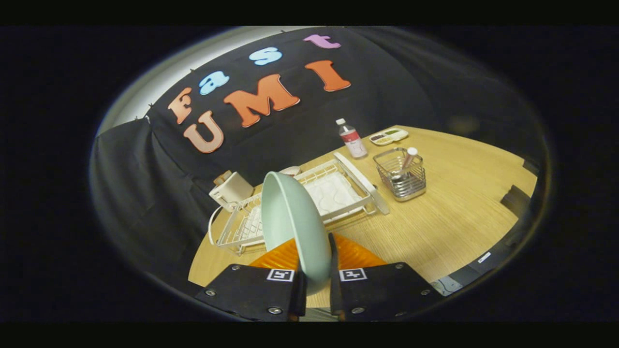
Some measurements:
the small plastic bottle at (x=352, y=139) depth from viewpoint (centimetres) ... 51.0
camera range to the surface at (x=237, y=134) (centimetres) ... 75.8
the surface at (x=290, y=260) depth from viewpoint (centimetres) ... 9.2
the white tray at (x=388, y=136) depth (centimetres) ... 56.9
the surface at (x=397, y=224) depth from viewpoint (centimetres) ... 25.1
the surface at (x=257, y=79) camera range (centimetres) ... 60.5
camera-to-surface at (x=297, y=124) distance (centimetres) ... 74.8
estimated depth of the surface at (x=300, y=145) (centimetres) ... 80.8
